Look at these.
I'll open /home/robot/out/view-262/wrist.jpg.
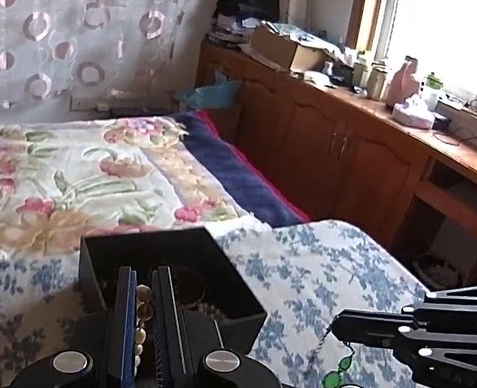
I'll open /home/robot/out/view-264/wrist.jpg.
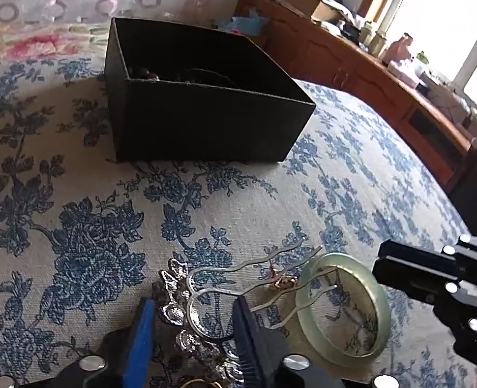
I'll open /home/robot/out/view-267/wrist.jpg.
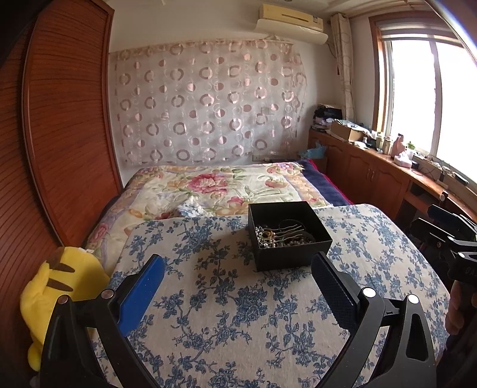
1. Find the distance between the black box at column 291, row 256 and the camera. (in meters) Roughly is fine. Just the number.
0.3
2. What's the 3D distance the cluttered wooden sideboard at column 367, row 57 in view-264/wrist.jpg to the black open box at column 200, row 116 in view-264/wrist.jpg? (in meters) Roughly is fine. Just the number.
1.5
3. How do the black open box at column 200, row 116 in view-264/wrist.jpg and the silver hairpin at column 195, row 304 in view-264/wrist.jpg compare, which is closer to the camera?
silver hairpin
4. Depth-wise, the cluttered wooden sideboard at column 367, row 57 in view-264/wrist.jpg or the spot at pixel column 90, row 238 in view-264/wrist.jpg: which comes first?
spot at pixel column 90, row 238 in view-264/wrist.jpg
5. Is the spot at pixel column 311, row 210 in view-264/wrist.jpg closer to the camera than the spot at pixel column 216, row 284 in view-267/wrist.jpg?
Yes
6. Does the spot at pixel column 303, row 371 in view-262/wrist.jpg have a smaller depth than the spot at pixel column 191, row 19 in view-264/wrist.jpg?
Yes
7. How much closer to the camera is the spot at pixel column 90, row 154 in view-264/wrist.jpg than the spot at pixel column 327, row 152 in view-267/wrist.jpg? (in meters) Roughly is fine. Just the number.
1.7
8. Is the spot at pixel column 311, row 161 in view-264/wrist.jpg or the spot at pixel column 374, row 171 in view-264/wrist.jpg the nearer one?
spot at pixel column 311, row 161 in view-264/wrist.jpg
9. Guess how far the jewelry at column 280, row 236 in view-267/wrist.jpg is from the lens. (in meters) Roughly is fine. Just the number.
0.3
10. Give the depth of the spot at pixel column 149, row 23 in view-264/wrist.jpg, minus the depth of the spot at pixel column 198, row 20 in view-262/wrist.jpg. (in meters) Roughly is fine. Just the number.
-2.0
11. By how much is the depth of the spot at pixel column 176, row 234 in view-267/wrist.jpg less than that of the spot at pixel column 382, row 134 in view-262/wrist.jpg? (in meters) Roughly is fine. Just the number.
1.1
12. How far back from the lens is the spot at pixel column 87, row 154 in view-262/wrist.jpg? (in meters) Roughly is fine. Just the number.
1.2
